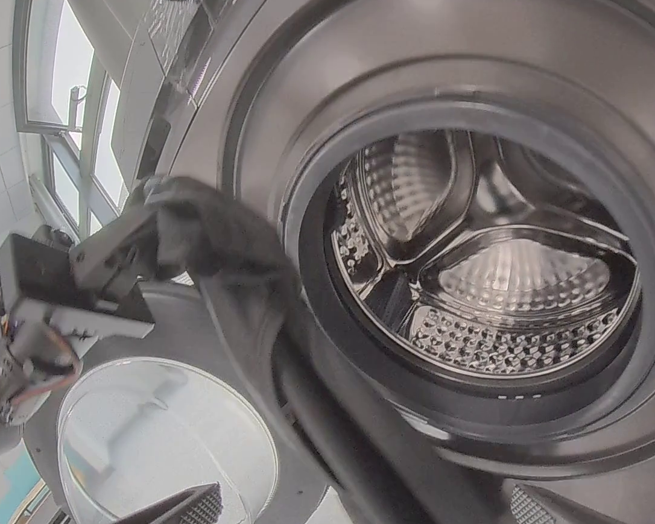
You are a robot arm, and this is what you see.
Along the camera's viewing axis, the spot at pixel column 175, row 368 is 12.7 inches out.
Looking at the spot at pixel column 169, row 69 and the spot at pixel column 502, row 227, the one further back is the spot at pixel column 502, row 227.
Seen from the camera, of the spot at pixel column 283, row 189 and the spot at pixel column 218, row 404 the further one is the spot at pixel column 218, row 404.
Of the two, the spot at pixel column 465, row 240 and the spot at pixel column 649, row 341, the one nearest the camera is the spot at pixel column 649, row 341.
A string stretched from the spot at pixel column 465, row 240 to the spot at pixel column 649, row 341 would measure 14.5 inches.
